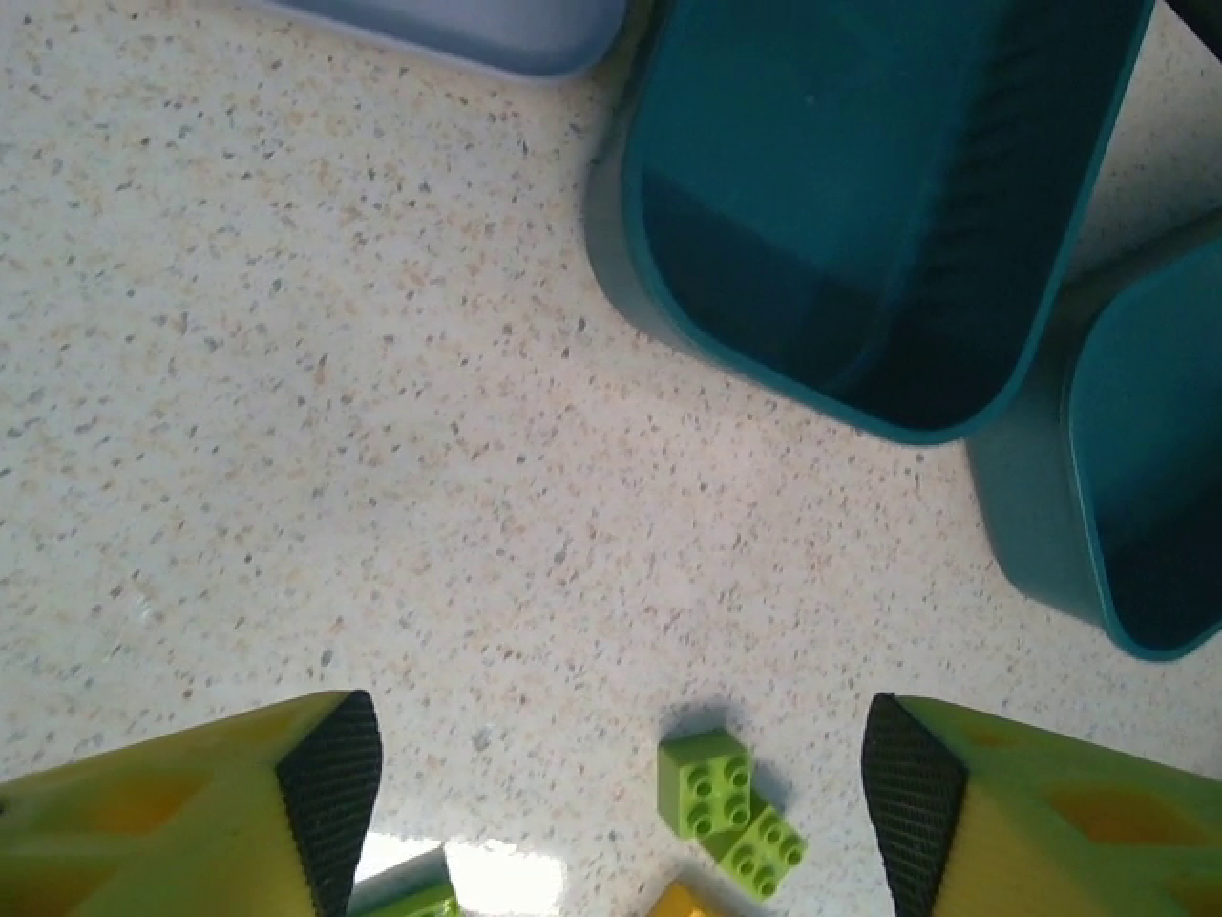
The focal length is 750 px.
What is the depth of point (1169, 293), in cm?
37.6
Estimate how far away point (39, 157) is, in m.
0.199
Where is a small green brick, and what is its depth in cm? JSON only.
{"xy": [701, 768], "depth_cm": 28.3}
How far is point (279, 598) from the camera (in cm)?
23.6
